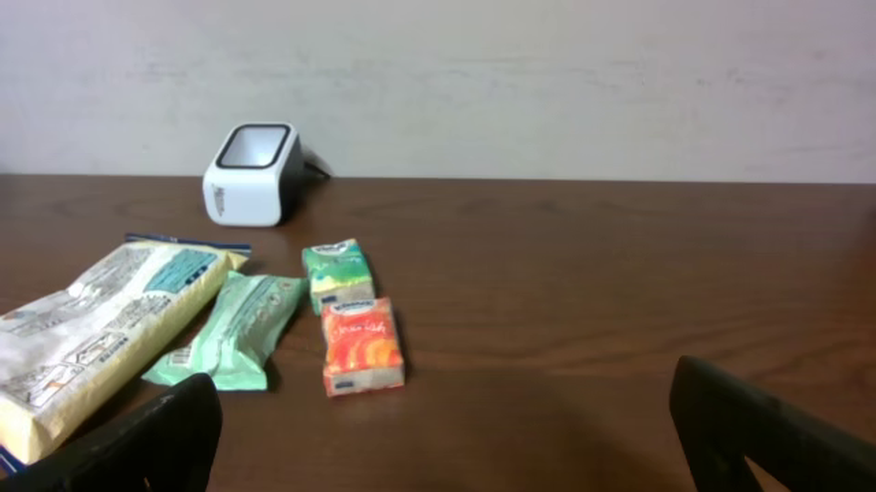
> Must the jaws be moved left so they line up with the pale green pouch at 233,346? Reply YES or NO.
YES.
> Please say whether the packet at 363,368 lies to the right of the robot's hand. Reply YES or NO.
NO.
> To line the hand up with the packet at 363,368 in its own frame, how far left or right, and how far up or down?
The alignment correction needed for the packet at 363,368 in gripper coordinates is 4.7cm to the left and 12.1cm down.
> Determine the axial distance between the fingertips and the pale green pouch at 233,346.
Moving straight along its axis, the tool tip reaches the level of the pale green pouch at 233,346 after 16.5cm.
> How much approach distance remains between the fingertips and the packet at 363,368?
The along-axis distance from the fingertips to the packet at 363,368 works out to 15.6cm.
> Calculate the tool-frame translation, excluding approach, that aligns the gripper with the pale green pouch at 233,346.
The sideways and vertical offset from the gripper's axis to the pale green pouch at 233,346 is 13.3cm to the left and 11.2cm down.
